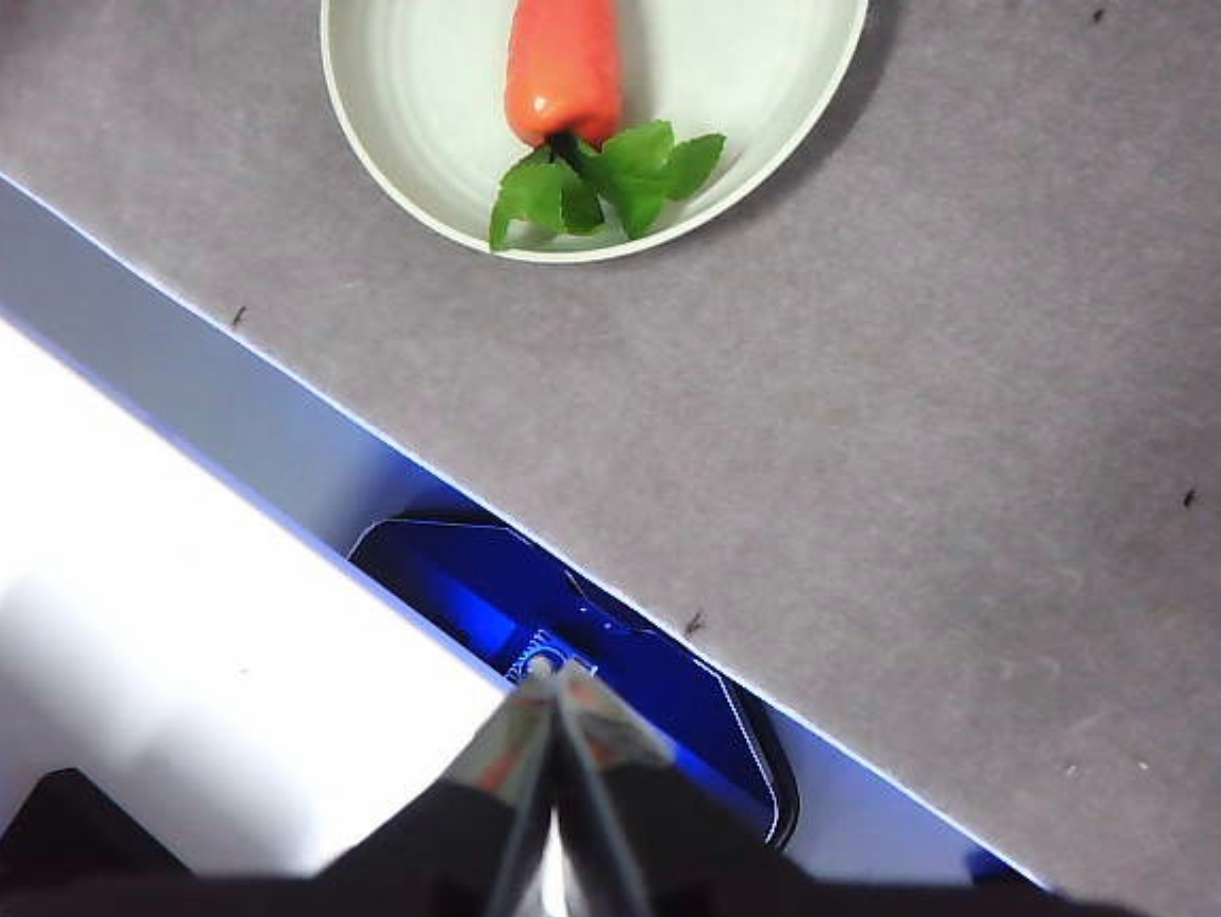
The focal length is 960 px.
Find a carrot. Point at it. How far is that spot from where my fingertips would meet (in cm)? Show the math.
Where the fingertips would meet: pixel (556, 692), depth ≈ 13.4 cm
Carrot: pixel (566, 47), depth ≈ 32.1 cm
Ahead = object depth - fingertip depth = 32.1 - 13.4 = 18.7 cm
Right of the fingertips ≈ 0.3 cm
Down from the fingertips ≈ -17.9 cm
Total distance = √(ahead² + right² + down²) = √(18.7² + 0.3² + (-17.9)²) = 25.9 cm
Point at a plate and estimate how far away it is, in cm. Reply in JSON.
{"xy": [745, 69], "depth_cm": 35.4}
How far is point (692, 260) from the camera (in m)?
0.356
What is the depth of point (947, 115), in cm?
33.9
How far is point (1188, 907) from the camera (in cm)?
30.1
